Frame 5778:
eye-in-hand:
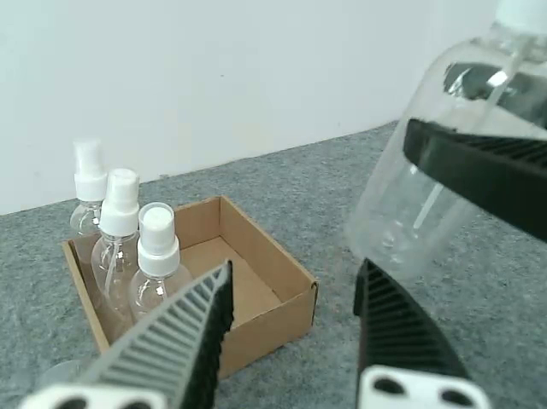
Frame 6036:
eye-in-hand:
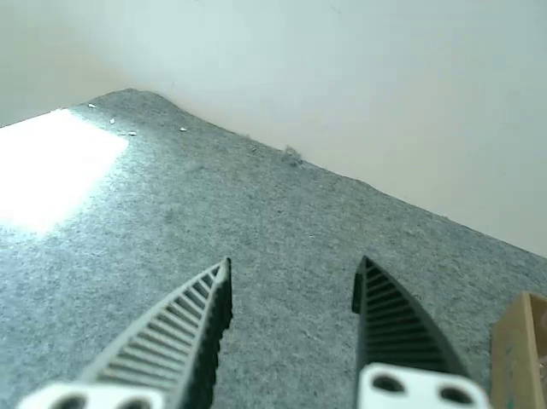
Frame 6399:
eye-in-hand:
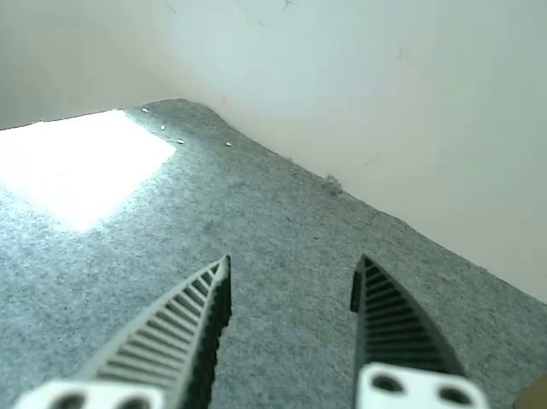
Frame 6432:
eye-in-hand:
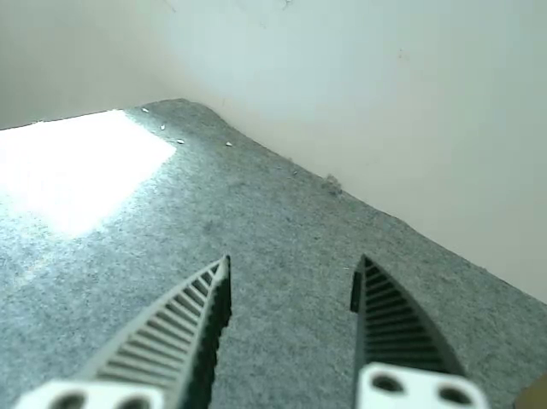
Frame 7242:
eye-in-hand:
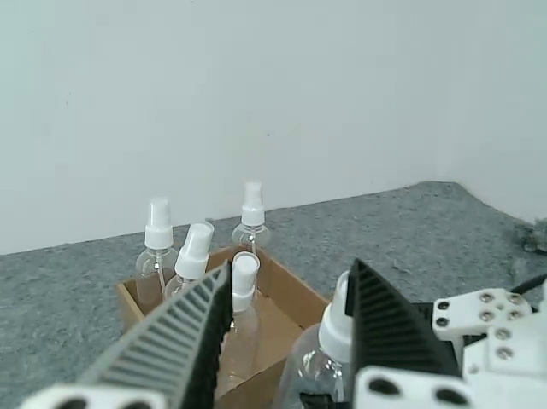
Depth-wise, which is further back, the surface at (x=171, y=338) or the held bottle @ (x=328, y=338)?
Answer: the held bottle @ (x=328, y=338)
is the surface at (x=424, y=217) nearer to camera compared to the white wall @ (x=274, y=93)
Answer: no
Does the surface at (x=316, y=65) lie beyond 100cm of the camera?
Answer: no
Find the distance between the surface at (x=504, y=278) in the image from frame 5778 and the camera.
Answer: ~44.4cm
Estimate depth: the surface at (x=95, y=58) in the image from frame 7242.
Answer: ~46.6cm
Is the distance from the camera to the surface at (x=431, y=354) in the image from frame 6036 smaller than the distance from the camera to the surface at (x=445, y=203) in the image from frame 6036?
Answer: yes
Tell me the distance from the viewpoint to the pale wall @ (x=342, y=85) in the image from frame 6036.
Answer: ~48.5cm
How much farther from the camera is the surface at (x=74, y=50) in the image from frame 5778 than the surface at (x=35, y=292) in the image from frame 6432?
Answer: 18.3cm
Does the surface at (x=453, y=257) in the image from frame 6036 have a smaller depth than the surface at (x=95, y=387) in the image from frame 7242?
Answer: no
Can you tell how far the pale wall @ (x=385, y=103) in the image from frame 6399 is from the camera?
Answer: ~48.1cm
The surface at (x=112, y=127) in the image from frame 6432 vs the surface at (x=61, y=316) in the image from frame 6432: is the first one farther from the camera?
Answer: yes
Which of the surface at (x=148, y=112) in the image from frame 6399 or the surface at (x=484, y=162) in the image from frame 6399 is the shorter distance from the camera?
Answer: the surface at (x=484, y=162) in the image from frame 6399
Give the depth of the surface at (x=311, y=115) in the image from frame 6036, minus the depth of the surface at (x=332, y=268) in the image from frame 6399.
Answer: 13.7cm
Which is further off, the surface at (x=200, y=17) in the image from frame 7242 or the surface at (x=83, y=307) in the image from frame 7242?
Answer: the surface at (x=200, y=17) in the image from frame 7242
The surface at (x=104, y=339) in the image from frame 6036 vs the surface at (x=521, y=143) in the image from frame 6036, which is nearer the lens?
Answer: the surface at (x=104, y=339) in the image from frame 6036
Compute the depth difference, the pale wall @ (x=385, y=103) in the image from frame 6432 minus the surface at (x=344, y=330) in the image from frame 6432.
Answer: ~15.8cm
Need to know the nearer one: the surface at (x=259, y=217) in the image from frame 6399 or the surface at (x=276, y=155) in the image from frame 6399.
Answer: the surface at (x=259, y=217) in the image from frame 6399
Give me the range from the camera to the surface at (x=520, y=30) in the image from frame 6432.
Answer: ~38.7cm
